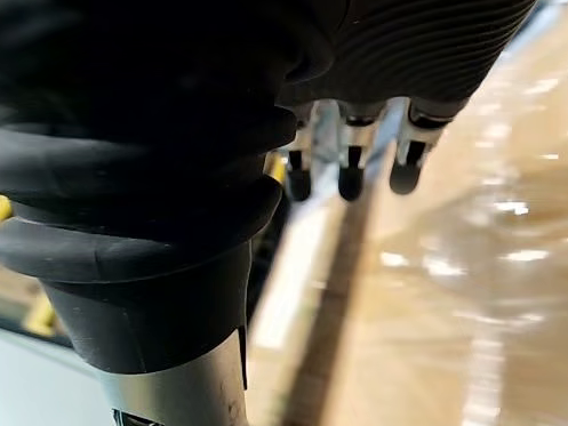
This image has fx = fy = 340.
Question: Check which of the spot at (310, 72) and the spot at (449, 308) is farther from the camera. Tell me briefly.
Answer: The spot at (449, 308), I'd say.

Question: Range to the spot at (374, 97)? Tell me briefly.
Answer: Close to 0.095 m.

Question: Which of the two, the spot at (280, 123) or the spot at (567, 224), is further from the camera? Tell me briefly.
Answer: I'd go with the spot at (567, 224).

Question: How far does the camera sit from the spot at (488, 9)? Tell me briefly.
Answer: It's about 0.065 m away.

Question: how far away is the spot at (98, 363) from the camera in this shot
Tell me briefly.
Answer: I'd say 0.067 m.

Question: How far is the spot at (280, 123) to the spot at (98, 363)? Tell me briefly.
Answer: Estimated: 0.057 m.

